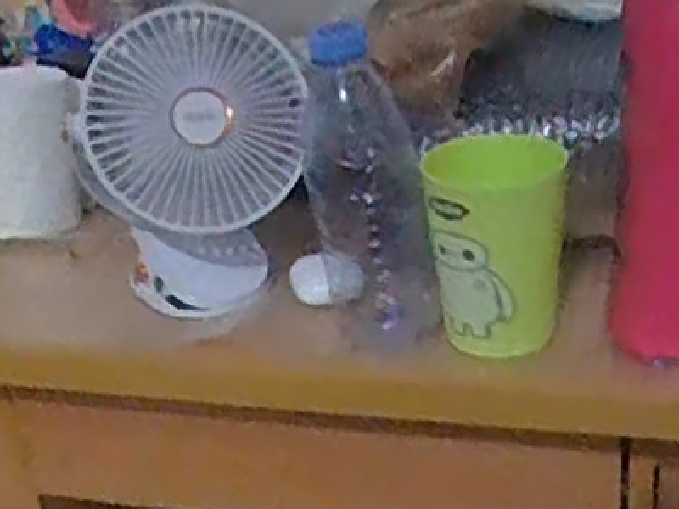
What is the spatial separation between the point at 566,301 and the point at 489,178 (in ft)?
0.307

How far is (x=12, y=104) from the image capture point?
2.709ft

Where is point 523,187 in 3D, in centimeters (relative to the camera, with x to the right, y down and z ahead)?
(10.3, -3.7, 57.8)

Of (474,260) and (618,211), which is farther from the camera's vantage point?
(618,211)

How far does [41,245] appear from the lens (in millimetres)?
837

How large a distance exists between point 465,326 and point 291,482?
217 mm

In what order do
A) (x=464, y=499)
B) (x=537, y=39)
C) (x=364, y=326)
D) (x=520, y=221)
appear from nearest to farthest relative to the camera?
(x=520, y=221) < (x=364, y=326) < (x=464, y=499) < (x=537, y=39)

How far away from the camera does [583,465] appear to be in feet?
2.257

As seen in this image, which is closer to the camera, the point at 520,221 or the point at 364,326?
the point at 520,221

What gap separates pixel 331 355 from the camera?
0.639 m

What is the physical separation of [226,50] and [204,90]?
34mm

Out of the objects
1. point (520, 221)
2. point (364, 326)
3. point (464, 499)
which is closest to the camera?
point (520, 221)

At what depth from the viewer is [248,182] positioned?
656mm

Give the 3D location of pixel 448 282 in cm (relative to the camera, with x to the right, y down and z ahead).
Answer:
(6.5, 1.7, 61.2)

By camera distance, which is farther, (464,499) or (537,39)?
(537,39)

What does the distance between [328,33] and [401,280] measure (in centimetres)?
17.0

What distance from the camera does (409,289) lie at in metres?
0.669

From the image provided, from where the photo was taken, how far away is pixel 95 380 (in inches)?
27.03

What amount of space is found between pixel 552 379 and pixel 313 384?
14.5 cm

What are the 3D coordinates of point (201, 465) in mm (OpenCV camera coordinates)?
(-105, 160, 772)

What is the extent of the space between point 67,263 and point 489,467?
14.13 inches

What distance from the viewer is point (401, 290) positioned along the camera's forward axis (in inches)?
26.42

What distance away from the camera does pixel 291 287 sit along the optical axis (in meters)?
0.718
